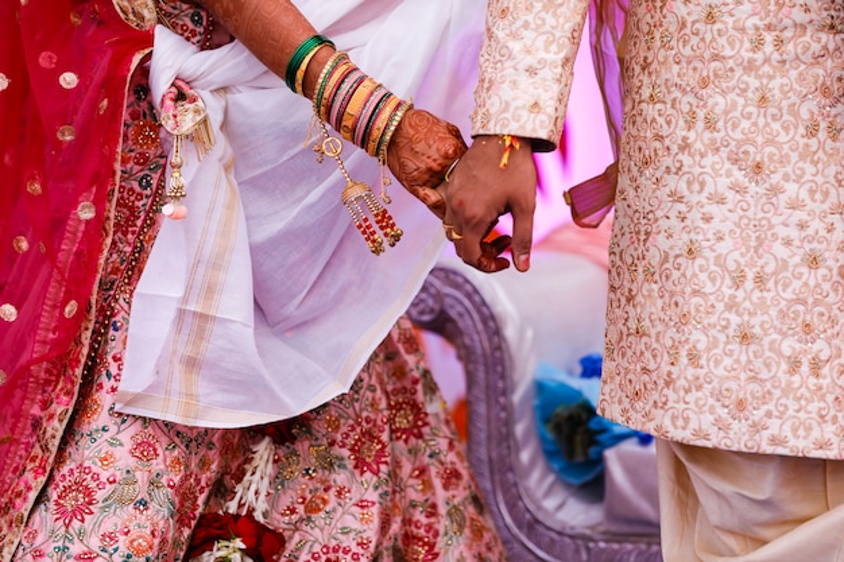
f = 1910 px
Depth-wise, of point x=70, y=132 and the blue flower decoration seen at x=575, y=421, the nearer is point x=70, y=132.
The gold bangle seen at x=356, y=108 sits 1.64 metres from the camera.
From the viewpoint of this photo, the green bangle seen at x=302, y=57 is 1.67 metres away.
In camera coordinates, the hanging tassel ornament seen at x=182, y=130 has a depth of 1.70 metres.
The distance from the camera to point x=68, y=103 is 1.69 metres.
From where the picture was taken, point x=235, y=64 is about 1.76 metres away.
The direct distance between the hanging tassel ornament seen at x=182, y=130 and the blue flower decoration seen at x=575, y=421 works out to 0.81 metres.
